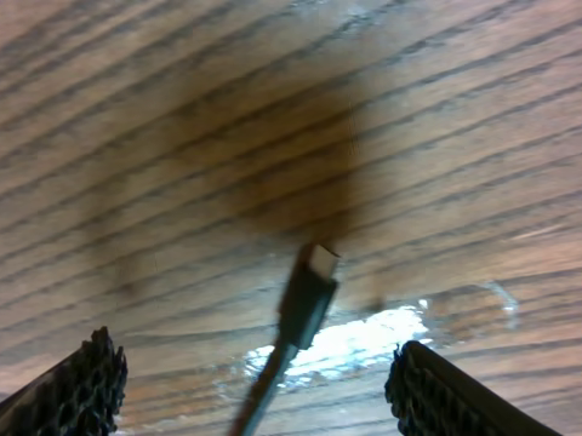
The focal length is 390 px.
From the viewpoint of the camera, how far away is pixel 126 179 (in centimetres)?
9.8

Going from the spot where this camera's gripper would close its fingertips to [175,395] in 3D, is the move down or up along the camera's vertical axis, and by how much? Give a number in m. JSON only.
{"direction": "down", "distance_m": 0.021}

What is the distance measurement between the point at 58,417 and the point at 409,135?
0.09 meters

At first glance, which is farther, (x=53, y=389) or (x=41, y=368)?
(x=41, y=368)

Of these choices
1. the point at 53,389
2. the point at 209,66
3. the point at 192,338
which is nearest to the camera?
the point at 53,389

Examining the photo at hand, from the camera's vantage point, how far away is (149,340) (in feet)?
0.37

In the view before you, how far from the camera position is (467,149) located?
0.10 metres

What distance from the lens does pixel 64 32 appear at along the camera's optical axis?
0.09 m

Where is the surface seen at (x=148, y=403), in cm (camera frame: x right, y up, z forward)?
(-4.5, -5.9, 12.1)

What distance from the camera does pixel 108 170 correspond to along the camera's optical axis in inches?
3.84

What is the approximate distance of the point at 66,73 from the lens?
0.09 m

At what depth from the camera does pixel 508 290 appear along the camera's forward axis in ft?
0.36

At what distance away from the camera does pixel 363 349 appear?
11.5 centimetres

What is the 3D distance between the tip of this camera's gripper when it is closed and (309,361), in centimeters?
2.6

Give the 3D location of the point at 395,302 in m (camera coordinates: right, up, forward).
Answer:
(0.029, -0.023, 0.111)

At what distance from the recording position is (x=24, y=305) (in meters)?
0.11

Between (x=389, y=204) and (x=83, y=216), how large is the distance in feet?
0.26

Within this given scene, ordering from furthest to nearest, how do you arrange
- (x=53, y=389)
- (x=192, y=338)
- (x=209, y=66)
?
(x=192, y=338) > (x=209, y=66) > (x=53, y=389)

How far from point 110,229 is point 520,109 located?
0.11 meters

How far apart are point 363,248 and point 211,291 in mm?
43

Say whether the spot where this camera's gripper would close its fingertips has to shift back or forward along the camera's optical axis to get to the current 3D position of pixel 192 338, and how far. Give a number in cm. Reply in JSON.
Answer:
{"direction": "forward", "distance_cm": 1.9}

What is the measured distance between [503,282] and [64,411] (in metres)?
0.11

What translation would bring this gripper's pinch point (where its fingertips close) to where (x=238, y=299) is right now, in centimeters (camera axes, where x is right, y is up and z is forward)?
(-0.9, 1.2, 1.5)

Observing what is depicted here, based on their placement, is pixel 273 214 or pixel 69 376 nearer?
pixel 69 376

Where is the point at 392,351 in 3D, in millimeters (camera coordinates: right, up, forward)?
(29, -39, 116)

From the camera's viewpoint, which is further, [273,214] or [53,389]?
[273,214]
